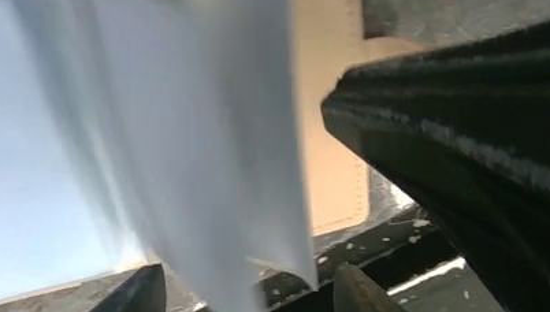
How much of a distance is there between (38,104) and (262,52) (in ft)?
0.201

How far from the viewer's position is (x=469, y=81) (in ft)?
0.299

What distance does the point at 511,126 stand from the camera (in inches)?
3.04

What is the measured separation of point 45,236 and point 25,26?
6.5 cm

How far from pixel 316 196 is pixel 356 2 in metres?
0.064

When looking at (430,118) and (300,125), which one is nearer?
(430,118)

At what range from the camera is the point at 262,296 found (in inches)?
9.03

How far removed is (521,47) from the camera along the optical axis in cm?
8.5

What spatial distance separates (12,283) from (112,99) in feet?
0.235

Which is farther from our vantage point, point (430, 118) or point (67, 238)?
point (67, 238)

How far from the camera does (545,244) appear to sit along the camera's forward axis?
3.15 inches

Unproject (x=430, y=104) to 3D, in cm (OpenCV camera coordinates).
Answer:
(2.4, -0.8, 9.3)

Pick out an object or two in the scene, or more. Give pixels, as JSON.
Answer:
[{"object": "raised clear leaf", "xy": [208, 134]}]

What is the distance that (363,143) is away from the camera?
0.379 feet

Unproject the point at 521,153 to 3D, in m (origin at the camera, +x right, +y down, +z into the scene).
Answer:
(0.030, 0.000, 0.073)

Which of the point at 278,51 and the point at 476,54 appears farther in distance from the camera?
the point at 278,51

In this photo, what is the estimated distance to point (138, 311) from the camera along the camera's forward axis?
109 mm

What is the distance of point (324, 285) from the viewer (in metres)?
0.234
